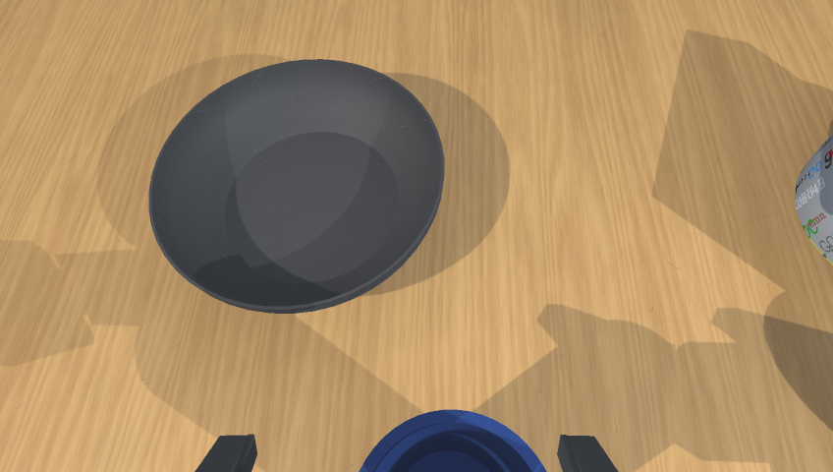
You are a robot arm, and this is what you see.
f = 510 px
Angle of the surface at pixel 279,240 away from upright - 90°
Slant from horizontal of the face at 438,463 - 0°
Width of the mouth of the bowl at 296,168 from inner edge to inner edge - 11.8 cm
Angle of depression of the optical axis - 63°
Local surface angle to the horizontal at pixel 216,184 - 34°
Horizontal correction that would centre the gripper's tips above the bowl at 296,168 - 12.0 cm
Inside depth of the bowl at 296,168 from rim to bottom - 2.7 cm
